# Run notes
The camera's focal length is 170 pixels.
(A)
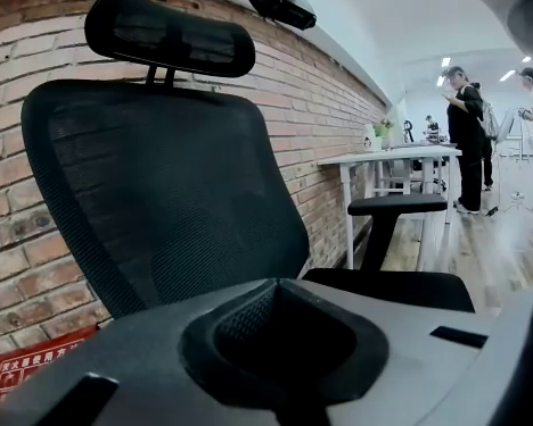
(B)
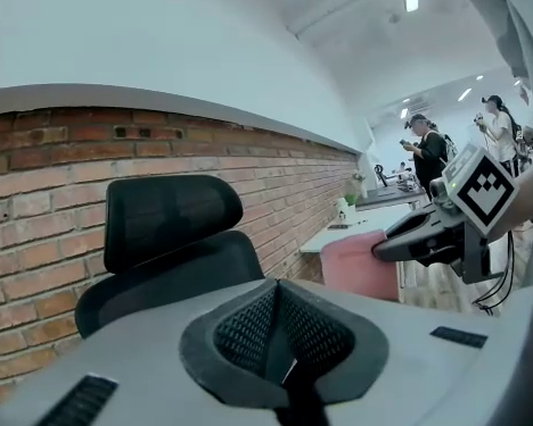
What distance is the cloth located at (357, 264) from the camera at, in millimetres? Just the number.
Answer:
241
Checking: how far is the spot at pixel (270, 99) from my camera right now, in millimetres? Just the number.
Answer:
786
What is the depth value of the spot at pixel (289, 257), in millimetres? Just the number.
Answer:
958
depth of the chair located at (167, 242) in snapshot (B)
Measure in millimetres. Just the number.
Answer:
376
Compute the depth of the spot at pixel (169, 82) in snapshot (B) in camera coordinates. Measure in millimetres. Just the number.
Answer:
390
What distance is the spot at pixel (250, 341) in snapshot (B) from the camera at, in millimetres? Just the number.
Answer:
84
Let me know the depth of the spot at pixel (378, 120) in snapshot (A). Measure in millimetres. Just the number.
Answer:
2037
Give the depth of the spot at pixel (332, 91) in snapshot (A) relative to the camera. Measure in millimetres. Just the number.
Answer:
1033
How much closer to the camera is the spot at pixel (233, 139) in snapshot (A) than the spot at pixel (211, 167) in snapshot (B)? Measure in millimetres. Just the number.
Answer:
243
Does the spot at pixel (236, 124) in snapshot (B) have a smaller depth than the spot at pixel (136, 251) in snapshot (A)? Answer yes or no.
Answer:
no
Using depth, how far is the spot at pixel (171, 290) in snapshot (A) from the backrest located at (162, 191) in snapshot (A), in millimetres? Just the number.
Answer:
157
